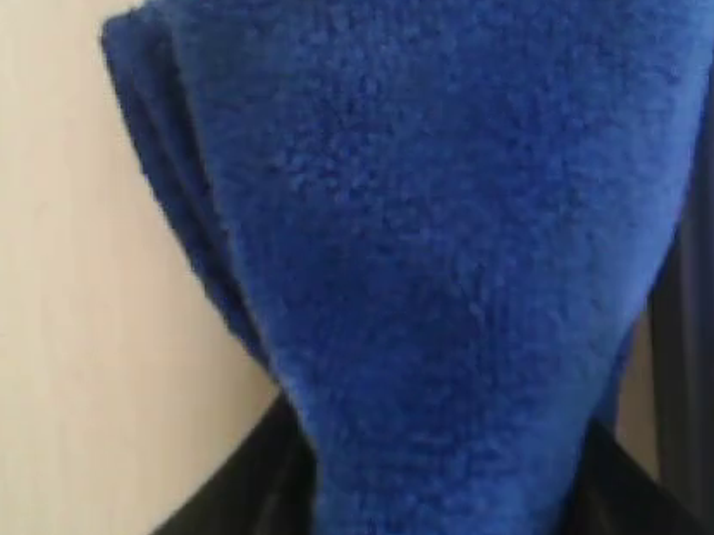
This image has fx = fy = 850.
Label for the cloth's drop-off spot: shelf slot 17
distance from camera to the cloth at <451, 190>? 74 mm
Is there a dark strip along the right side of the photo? Yes, a dark strip runs along the right side.
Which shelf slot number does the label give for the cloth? The label gives shelf slot 17.
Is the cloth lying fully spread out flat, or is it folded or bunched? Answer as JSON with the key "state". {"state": "folded or bunched"}
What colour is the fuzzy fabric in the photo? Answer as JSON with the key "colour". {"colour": "blue"}
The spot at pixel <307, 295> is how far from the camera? 79 mm
